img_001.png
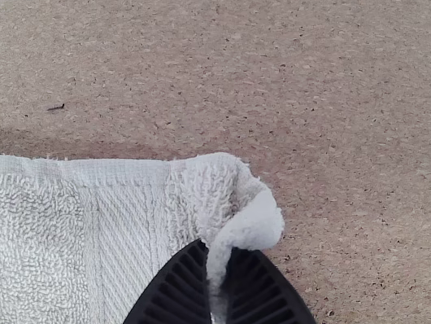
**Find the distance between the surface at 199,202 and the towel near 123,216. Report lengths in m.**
0.023 meters

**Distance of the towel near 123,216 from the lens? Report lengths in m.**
0.127 meters

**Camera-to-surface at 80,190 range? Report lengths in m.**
0.128 meters

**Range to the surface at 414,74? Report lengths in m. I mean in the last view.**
0.130 meters

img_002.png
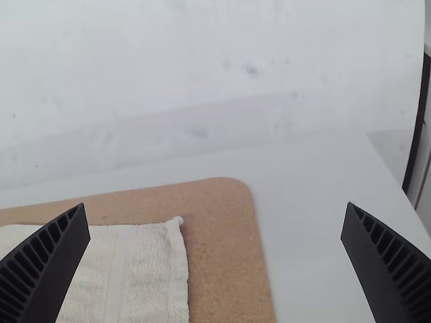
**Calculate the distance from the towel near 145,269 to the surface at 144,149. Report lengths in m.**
0.488 meters

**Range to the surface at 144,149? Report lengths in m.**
0.809 meters

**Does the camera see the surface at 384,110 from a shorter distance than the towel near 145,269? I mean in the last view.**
No

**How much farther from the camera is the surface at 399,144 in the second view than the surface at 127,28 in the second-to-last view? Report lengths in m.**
0.700 meters

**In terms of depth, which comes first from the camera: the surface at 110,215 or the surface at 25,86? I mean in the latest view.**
The surface at 110,215

